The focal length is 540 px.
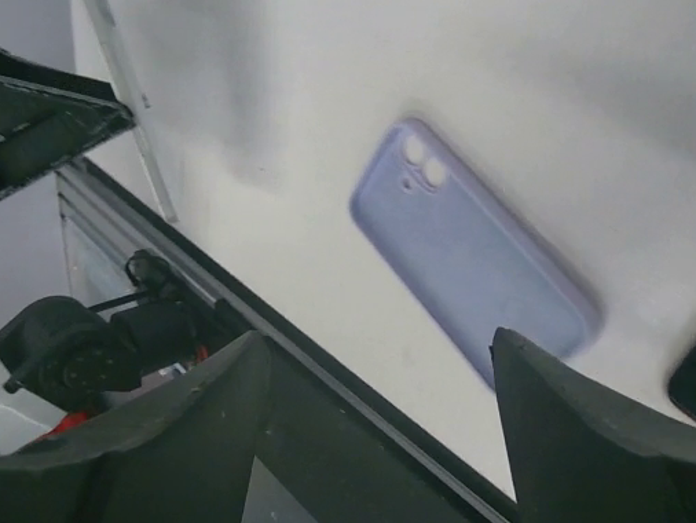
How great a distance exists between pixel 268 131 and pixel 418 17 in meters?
0.14

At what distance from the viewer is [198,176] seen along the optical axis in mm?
458

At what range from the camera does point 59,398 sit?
0.42 meters

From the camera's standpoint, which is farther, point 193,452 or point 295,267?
point 295,267

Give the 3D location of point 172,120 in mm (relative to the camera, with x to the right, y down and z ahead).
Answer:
(-147, -119, 467)

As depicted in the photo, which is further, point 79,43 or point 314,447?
point 79,43

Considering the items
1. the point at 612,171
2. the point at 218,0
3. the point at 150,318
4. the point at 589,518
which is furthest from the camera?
the point at 150,318

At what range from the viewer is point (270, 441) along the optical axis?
0.47m

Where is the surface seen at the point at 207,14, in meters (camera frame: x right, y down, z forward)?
(-0.100, -0.177, 0.395)

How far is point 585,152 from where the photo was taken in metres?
0.23

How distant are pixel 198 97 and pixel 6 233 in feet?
1.37

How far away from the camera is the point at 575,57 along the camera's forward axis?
220mm

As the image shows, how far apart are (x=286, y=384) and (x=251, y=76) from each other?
23.4 centimetres

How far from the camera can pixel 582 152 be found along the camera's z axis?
22.7 centimetres

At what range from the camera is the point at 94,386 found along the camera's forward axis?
0.43 meters

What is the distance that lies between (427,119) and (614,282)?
125 mm

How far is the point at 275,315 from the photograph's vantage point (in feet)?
1.41

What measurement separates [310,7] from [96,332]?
290 millimetres

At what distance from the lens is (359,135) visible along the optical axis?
0.32m

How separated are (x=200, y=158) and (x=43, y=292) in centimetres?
44.9

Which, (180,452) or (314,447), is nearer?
(180,452)

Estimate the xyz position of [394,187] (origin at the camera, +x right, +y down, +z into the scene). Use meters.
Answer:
(0.027, -0.042, 0.308)

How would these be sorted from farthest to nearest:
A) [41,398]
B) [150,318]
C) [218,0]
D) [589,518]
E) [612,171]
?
[150,318] → [41,398] → [218,0] → [612,171] → [589,518]
